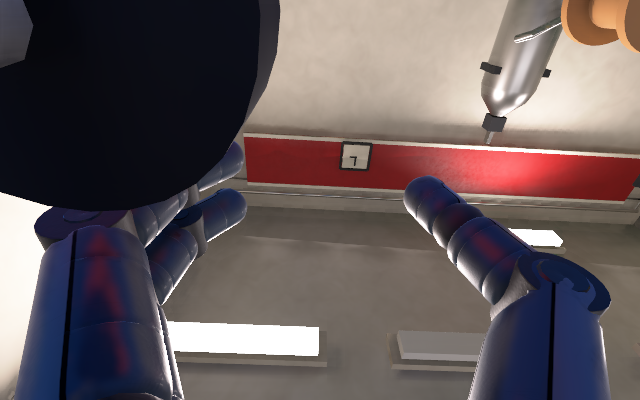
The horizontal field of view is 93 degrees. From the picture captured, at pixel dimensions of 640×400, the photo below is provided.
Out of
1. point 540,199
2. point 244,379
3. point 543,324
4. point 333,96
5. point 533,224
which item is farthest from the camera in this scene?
point 533,224

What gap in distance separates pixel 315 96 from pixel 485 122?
2474mm

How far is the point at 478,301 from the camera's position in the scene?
4259 mm

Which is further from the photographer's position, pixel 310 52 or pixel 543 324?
pixel 310 52

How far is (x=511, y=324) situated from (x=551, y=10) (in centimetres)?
358.8

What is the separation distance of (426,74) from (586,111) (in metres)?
2.740

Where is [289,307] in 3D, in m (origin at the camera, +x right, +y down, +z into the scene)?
(-0.403, 1.421, 3.996)

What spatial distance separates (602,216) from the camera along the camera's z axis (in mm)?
6009

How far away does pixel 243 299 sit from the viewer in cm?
406.0

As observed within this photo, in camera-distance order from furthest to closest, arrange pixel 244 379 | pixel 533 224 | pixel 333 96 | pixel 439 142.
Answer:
pixel 533 224 → pixel 439 142 → pixel 333 96 → pixel 244 379

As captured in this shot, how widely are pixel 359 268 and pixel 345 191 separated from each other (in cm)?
161.1

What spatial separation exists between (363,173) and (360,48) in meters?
1.953

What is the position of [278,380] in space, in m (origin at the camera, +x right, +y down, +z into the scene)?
(-0.442, 1.924, 3.222)

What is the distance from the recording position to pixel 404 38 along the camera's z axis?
4.309 meters

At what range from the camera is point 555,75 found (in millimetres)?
4574

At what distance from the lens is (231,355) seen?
3.195 meters

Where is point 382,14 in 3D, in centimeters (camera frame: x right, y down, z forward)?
(85.8, -254.7, 415.1)

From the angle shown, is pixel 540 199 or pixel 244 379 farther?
pixel 540 199

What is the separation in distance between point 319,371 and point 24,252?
2.820 meters

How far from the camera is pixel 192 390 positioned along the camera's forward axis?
3.092 m

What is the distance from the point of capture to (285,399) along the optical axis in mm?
3072

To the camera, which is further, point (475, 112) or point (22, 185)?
point (475, 112)

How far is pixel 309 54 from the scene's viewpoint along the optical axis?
4426 mm
